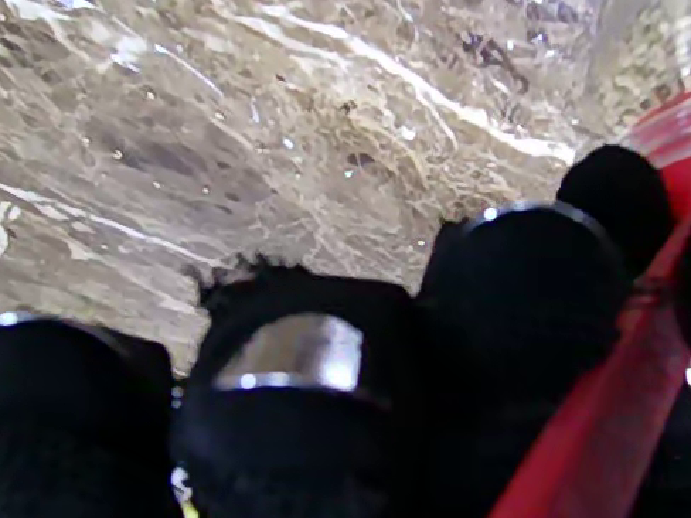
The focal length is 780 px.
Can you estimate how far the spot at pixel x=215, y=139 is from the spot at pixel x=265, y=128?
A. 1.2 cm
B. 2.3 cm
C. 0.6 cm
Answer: B. 2.3 cm
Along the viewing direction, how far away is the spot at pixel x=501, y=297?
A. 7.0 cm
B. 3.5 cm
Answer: A. 7.0 cm
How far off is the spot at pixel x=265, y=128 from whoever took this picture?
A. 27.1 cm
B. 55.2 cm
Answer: A. 27.1 cm
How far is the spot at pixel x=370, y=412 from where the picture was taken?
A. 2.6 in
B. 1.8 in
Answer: A. 2.6 in
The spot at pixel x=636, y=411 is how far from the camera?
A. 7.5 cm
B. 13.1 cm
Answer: A. 7.5 cm
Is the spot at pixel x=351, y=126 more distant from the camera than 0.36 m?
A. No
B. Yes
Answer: A. No
